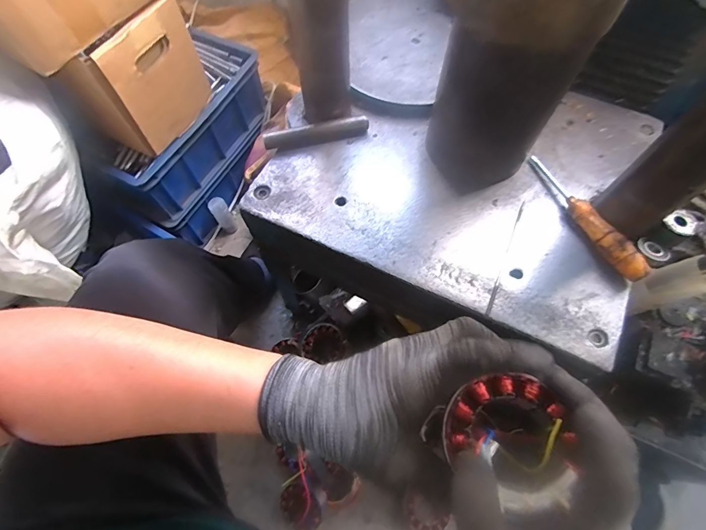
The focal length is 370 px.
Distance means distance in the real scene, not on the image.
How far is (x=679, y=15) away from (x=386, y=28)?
435 mm

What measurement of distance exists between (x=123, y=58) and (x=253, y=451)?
0.717 meters

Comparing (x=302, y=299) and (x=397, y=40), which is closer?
(x=397, y=40)

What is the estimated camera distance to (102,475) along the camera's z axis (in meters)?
0.324

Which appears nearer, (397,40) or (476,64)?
(476,64)

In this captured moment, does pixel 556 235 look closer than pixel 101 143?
Yes

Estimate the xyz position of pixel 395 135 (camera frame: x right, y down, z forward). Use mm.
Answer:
(58, -177, 507)

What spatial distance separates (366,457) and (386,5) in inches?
24.81

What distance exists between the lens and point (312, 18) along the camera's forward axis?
0.387 meters

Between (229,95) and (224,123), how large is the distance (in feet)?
0.211

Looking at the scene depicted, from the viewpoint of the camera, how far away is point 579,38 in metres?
0.296

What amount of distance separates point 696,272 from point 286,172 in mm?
502

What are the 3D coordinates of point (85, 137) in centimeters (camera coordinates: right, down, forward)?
(-43.8, -20.8, 60.7)

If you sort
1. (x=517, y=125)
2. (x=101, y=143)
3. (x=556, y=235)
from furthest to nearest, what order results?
(x=101, y=143) > (x=556, y=235) > (x=517, y=125)

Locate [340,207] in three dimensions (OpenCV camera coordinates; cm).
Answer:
(-1.5, -7.1, 46.1)

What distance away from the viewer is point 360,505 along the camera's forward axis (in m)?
0.705

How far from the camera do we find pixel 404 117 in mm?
509

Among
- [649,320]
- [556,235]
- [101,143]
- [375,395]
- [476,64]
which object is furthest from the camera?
[101,143]

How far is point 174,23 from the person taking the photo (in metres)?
0.597

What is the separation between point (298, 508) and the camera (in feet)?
2.207

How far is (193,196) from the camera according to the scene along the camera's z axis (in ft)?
2.673

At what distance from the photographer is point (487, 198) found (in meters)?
0.462

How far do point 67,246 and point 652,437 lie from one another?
0.979m
